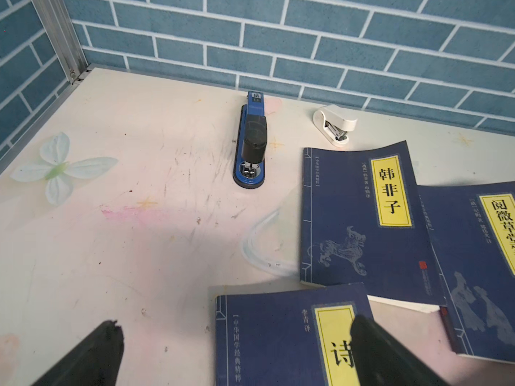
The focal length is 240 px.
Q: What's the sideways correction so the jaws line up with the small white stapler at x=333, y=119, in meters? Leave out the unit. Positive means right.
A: 0.142
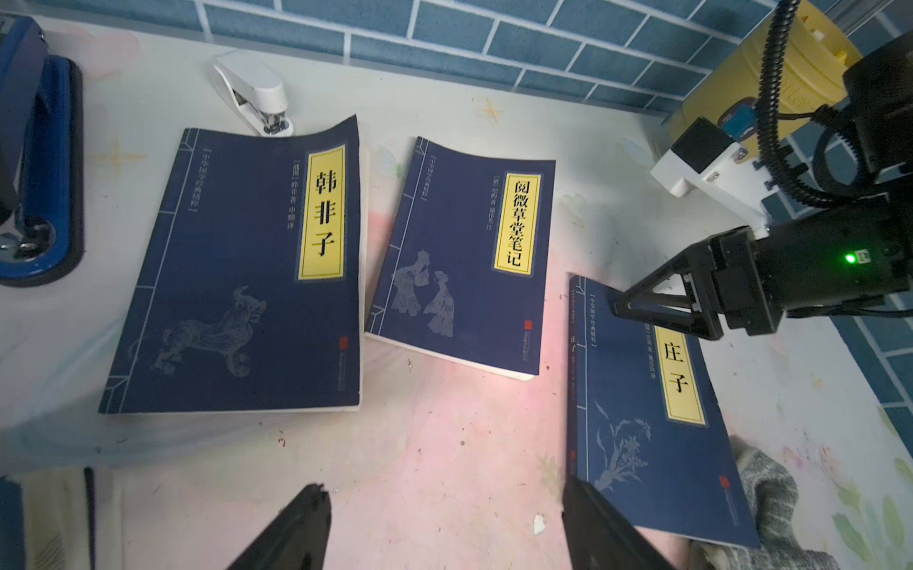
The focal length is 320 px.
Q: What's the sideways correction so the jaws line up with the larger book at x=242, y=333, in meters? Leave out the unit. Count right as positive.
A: -0.120
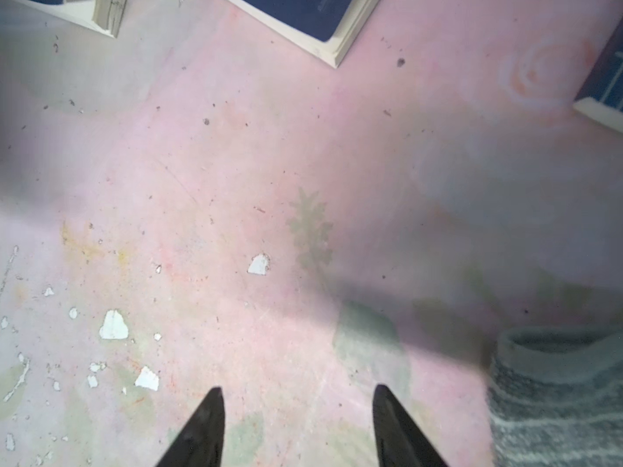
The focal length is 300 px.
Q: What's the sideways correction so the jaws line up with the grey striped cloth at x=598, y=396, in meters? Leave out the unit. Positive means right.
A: 0.109
